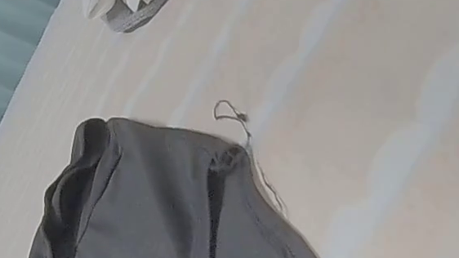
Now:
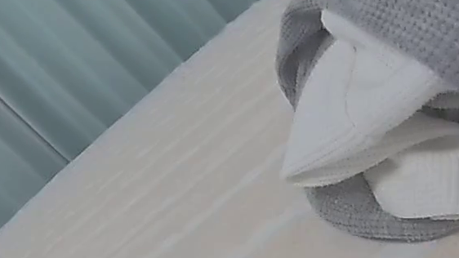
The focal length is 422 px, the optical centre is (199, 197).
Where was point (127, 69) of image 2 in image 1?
[12, 35]
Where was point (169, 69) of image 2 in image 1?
[47, 18]
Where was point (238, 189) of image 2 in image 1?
[91, 52]
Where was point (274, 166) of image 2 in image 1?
[104, 30]
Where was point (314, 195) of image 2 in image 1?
[106, 19]
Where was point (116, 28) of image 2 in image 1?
out of view
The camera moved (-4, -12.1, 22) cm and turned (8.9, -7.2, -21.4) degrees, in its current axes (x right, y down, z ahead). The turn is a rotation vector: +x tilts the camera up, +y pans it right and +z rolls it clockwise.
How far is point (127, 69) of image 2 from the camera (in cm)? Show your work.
Match in image 1: (12, 35)
Lens distortion: too large to triangulate
Depth ≈ 142.7 cm
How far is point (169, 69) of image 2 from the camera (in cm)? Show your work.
Match in image 1: (47, 18)
Lens distortion: too large to triangulate
Depth ≈ 142.3 cm
